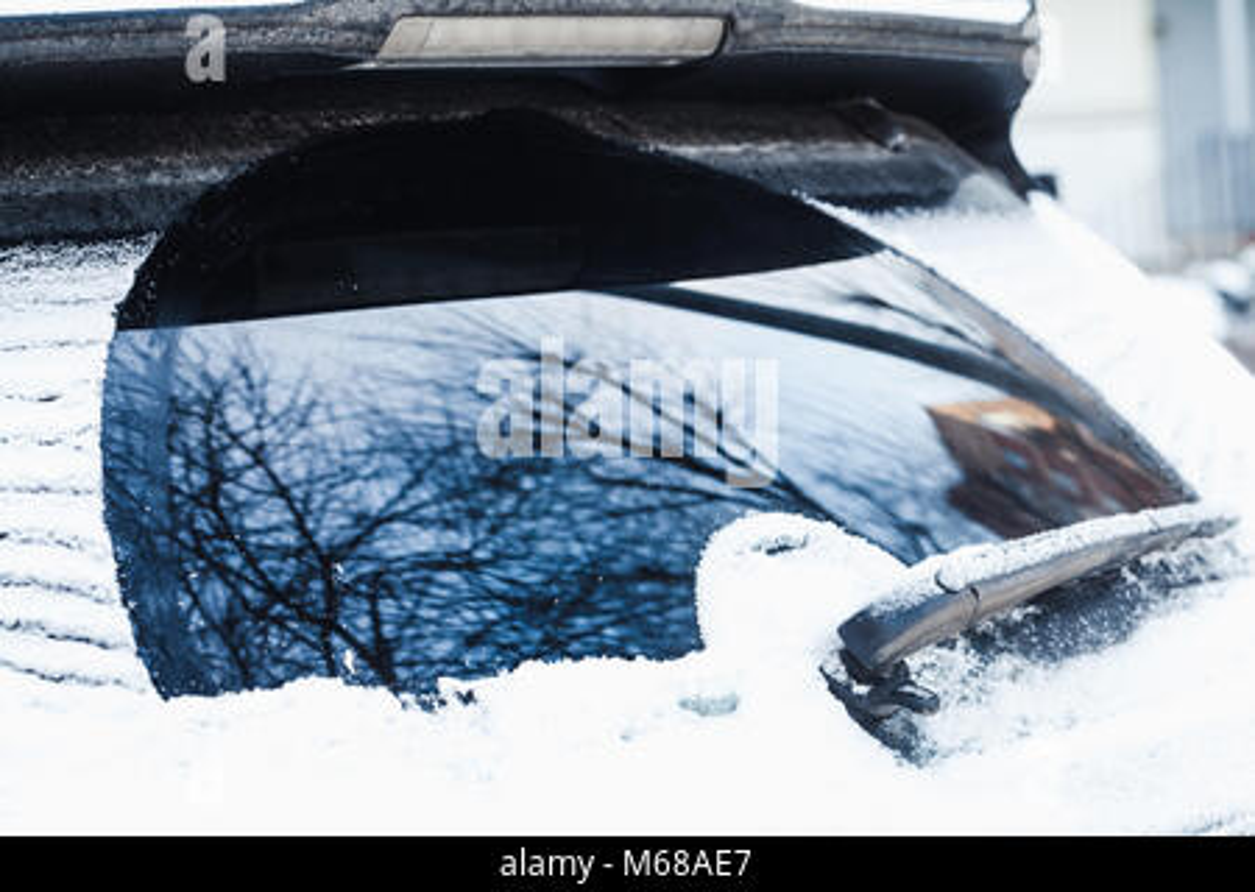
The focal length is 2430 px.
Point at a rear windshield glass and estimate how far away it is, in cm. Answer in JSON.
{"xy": [556, 464], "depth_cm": 188.2}
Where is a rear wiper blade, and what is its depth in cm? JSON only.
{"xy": [994, 592], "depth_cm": 184.2}
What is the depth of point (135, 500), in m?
1.74
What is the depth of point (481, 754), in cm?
163.6
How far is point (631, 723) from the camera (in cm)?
168.7
